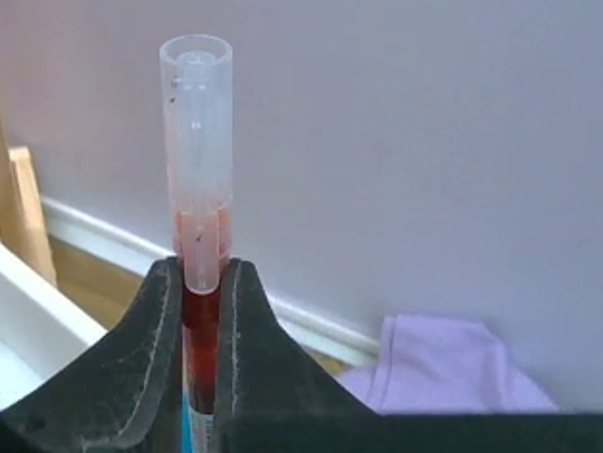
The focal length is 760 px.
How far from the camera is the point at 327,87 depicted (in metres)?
0.480

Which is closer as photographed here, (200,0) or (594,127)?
(594,127)

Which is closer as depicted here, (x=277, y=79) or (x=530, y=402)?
(x=277, y=79)

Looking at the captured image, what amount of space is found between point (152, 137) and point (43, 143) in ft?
0.398

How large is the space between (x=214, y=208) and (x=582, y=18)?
12.77 inches

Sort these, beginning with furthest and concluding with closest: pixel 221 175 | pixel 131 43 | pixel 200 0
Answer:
pixel 131 43, pixel 200 0, pixel 221 175

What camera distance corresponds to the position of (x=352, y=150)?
506 millimetres

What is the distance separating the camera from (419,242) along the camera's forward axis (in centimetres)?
53.9

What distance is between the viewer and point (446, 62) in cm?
43.7

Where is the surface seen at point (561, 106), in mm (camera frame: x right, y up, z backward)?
(144, 67, -429)

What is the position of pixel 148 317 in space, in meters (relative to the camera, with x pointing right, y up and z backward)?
(-0.023, -0.014, -0.112)

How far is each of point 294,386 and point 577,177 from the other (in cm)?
40.6

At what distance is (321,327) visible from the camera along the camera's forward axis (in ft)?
2.044

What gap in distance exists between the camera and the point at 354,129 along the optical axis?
1.624 feet

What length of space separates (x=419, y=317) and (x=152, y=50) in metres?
0.277

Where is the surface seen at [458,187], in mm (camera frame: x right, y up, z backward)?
(100, 26, -494)

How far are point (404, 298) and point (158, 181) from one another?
214 mm

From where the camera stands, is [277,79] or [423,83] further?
[277,79]

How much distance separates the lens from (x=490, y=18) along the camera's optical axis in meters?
0.409

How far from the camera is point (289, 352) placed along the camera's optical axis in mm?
100

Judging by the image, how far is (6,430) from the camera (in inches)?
1.45

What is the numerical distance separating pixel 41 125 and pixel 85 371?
56.7 cm

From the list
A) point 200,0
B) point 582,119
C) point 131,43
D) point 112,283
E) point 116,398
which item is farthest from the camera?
point 112,283
